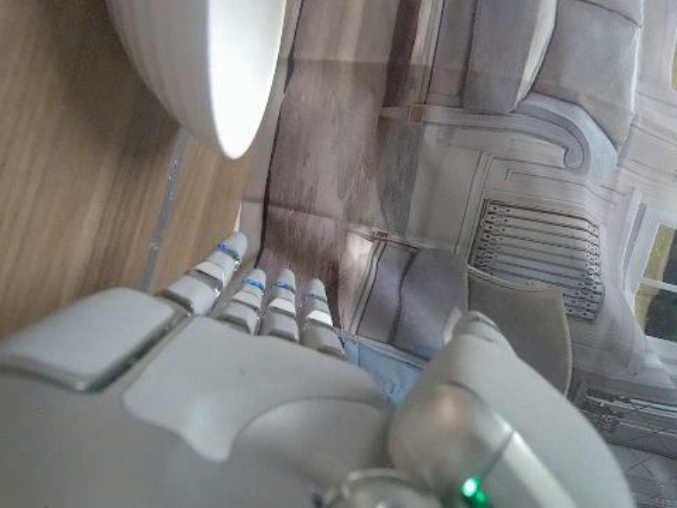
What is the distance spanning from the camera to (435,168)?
49.9 cm

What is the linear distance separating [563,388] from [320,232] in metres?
0.45

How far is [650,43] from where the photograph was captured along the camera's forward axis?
0.51m

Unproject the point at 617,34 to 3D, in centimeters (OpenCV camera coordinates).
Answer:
(42.6, -31.1, 50.0)

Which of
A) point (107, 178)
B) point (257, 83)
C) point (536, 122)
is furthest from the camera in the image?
point (536, 122)

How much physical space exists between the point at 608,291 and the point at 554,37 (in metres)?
0.36

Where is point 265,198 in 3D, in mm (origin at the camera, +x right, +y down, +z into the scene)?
(-123, -86, 522)

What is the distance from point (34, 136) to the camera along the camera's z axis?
123mm

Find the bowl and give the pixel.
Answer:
(212, 68)

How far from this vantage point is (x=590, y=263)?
18.20 inches

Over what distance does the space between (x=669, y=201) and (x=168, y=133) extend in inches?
28.11

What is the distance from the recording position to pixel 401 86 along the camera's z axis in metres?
0.50

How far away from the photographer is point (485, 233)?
493mm

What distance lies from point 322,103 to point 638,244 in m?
0.55

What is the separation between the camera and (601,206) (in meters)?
0.49

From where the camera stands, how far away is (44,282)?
0.14m

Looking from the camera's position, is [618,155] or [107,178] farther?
[618,155]

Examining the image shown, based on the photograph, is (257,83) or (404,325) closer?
(257,83)
